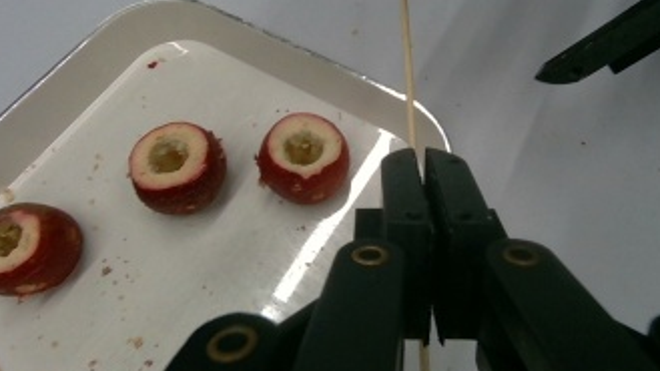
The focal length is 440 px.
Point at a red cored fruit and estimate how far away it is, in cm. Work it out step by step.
Pixel: (301, 157)
Endpoints: (265, 138), (345, 178)
Span in pixels = sqrt((345 - 265)^2 + (178 - 138)^2) = 89 px
Actual span ≈ 3.0 cm
Distance = focal length * actual span / span in pixels = 440 * 3.0 / 89 = 14.8 cm
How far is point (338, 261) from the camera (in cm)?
6.8
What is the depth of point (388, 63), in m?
0.191
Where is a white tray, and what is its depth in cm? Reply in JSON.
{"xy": [175, 63], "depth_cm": 18.4}
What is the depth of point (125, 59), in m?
0.180
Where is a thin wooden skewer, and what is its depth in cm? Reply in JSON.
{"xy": [406, 9], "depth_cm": 20.1}
